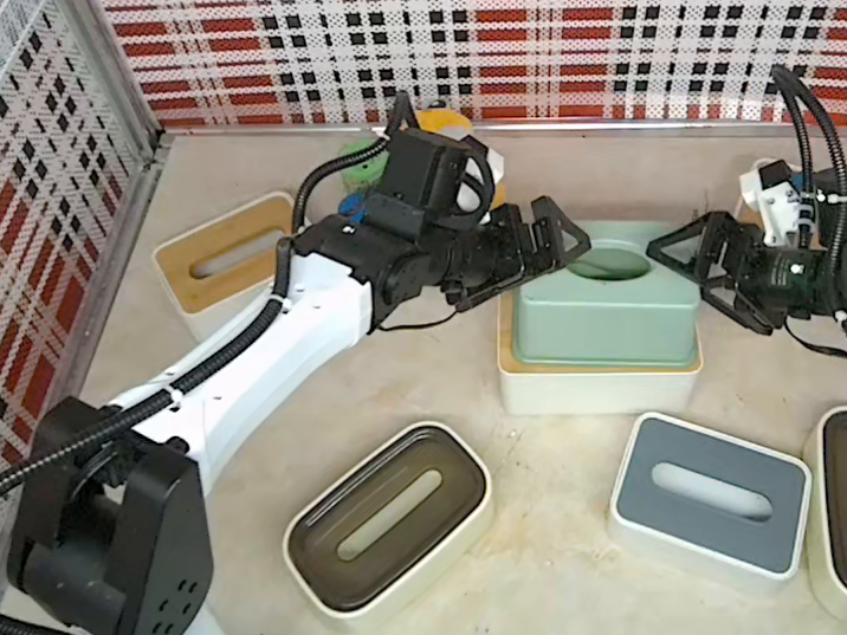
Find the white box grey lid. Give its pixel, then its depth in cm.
(687, 499), 87.4 cm
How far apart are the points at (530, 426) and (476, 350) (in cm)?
12.1
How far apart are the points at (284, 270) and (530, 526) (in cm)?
45.2
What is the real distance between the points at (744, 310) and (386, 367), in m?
0.425
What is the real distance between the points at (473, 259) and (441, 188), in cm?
8.2
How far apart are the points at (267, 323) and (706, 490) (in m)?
0.524
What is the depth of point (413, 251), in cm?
64.1
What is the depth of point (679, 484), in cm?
86.8
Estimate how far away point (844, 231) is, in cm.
67.2
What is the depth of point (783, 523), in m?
0.821
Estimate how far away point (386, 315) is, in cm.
64.0
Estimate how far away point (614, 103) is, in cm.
128.0
